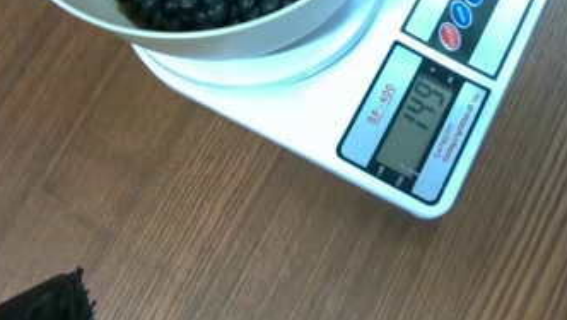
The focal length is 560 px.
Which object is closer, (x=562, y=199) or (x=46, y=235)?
(x=562, y=199)

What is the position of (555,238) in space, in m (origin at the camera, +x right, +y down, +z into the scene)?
(0.137, 0.040, 0.267)

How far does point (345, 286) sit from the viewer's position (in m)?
0.278

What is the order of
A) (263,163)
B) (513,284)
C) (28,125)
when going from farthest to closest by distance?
(28,125) → (263,163) → (513,284)

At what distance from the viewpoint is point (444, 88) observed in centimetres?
27.4

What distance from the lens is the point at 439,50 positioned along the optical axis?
27.7 centimetres

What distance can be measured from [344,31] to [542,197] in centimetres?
13.2

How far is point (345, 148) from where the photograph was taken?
27.0cm

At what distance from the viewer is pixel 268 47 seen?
234mm

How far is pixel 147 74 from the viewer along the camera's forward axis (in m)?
0.320

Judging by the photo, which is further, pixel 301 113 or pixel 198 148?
pixel 198 148

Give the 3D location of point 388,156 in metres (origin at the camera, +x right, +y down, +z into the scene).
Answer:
(0.052, -0.002, 0.268)

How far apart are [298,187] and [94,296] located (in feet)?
0.373

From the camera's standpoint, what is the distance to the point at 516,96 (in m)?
0.285

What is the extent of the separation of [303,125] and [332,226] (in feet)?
0.177

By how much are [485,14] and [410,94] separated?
62 millimetres

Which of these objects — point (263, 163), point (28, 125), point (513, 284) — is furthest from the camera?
point (28, 125)

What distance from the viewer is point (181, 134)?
309 millimetres

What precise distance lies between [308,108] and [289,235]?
2.56 inches

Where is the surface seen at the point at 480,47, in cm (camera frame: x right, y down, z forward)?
(10.3, -5.9, 27.6)

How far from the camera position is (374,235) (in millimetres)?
282

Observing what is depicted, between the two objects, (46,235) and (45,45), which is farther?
(45,45)
